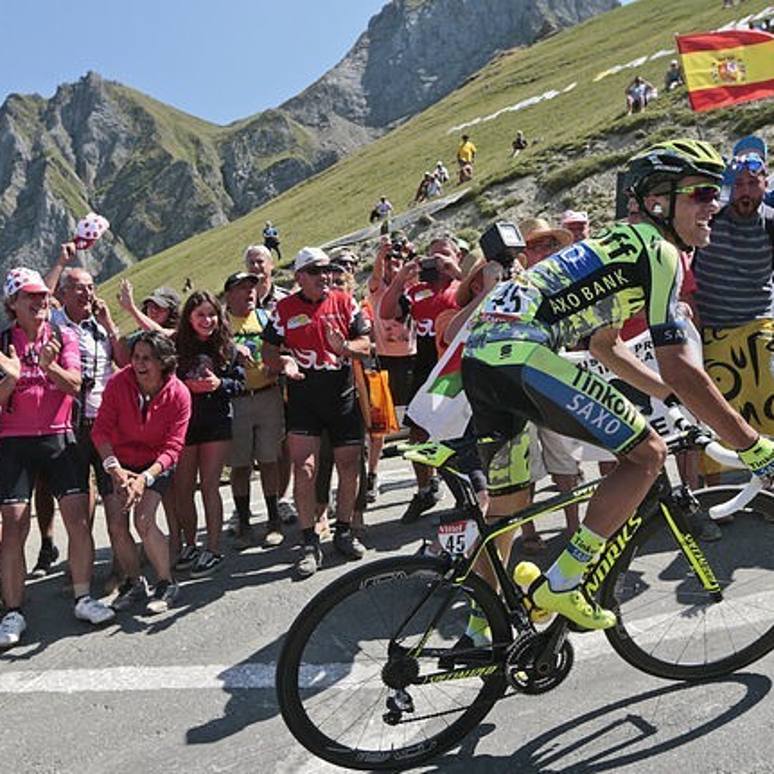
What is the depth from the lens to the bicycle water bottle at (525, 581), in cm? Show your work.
Edge pixels: (521, 561), (547, 621)
Actual span across the view ≈ 28.1 cm
Span in the image = √((547 − 521)² + (621 − 561)²) = 65 px
Focal length ≈ 760 px
Distance = focal length × actual span / span in the image = 760 × 28.1 / 65 = 328.6 cm
